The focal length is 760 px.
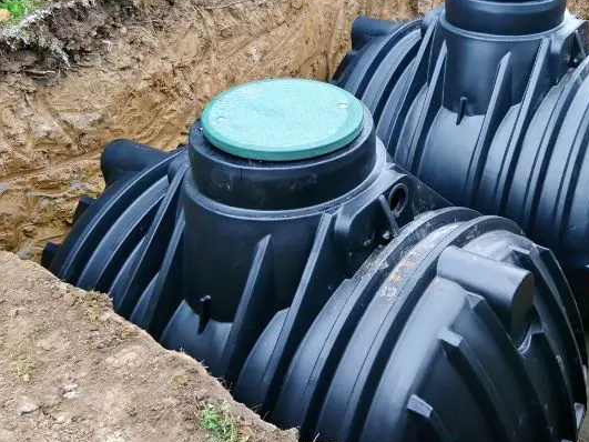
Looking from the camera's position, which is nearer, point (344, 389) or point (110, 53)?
point (344, 389)

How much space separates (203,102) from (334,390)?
9.85 ft

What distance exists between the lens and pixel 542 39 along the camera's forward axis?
377 centimetres

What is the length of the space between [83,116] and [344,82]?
1.55 metres

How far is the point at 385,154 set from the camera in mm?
2820

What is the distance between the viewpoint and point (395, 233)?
2678 millimetres

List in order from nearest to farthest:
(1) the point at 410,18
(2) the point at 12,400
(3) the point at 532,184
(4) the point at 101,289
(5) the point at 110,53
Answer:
1. (2) the point at 12,400
2. (4) the point at 101,289
3. (3) the point at 532,184
4. (5) the point at 110,53
5. (1) the point at 410,18

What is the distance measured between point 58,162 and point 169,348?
2.02 metres

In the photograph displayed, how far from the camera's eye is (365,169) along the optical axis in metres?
2.64

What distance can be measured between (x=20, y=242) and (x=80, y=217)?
1096 millimetres

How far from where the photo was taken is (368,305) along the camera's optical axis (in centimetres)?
254

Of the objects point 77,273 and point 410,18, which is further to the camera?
point 410,18

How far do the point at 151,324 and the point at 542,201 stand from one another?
6.88 ft

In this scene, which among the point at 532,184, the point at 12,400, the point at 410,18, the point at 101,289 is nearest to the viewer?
the point at 12,400

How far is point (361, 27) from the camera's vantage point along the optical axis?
5003 millimetres

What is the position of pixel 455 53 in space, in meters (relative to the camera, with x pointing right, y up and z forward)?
(0.83, 0.87, 3.90)

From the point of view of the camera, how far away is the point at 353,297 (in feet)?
8.33

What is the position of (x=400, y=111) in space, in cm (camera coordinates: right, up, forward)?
(59, 60, 417)

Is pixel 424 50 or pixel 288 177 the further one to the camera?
pixel 424 50

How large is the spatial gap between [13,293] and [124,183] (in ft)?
2.96

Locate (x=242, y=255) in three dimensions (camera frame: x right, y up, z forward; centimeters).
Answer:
(-18, -12, 257)

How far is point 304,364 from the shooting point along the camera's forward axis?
8.29ft

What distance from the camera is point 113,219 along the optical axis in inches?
127
